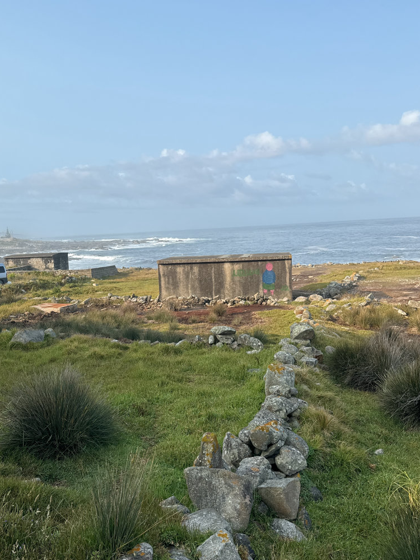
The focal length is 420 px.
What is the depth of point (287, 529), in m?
3.990
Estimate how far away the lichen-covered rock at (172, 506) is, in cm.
405.9
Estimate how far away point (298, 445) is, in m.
5.367
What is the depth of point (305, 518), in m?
4.266
